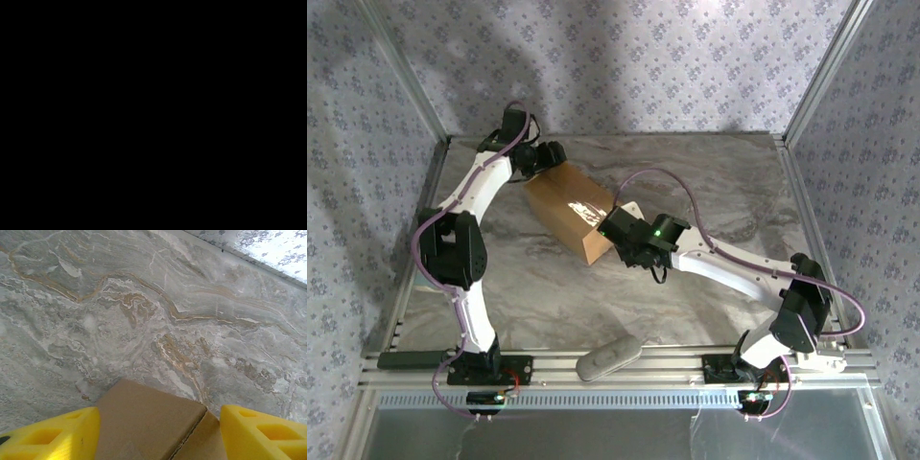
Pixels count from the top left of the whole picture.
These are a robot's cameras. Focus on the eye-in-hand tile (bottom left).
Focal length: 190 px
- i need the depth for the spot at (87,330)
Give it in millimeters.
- 232 millimeters
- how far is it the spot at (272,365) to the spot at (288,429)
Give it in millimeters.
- 373 millimeters
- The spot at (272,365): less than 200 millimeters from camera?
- no
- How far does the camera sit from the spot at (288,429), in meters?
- 0.07 meters
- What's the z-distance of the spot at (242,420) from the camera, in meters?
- 0.07 meters
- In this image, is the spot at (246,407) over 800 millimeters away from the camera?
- no
